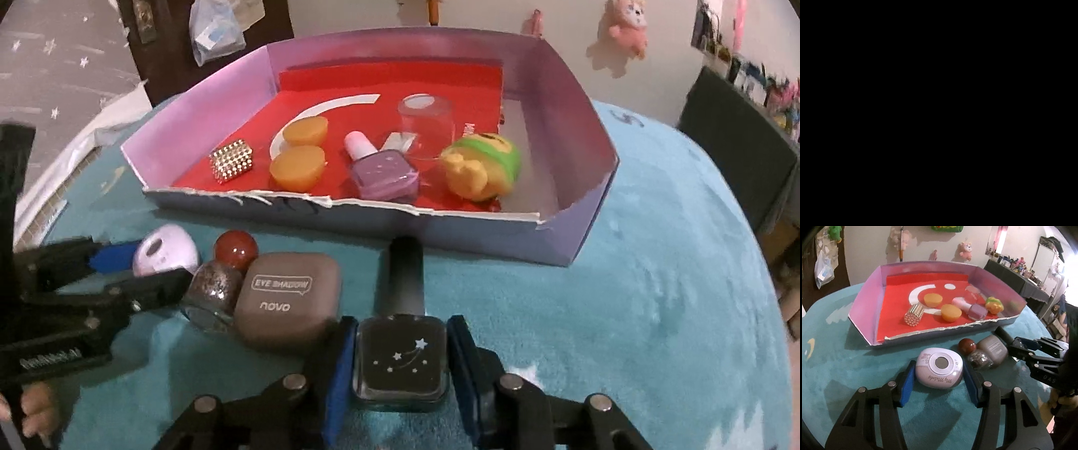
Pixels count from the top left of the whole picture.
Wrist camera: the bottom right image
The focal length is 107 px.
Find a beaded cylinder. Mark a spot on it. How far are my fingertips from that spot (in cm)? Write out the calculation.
Where the fingertips would meet: at (938, 363), depth ≈ 13.1 cm
Beaded cylinder: at (913, 314), depth ≈ 14.9 cm
Forward = object depth − fingertip depth = 14.9 − 13.1 = 1.8 cm
Right of the fingertips ≈ -3.6 cm
Down from the fingertips ≈ -6.7 cm
Total distance = √(forward² + right² + down²) = √(1.8² + (-3.6)² + (-6.7)²) = 7.8 cm
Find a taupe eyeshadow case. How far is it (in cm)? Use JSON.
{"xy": [993, 349], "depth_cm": 14.1}
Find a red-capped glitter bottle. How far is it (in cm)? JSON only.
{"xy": [979, 361], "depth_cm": 11.9}
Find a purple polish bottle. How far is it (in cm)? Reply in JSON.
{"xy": [978, 311], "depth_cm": 19.1}
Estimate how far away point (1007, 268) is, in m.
0.901
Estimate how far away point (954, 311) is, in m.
0.183
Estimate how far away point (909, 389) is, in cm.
8.3
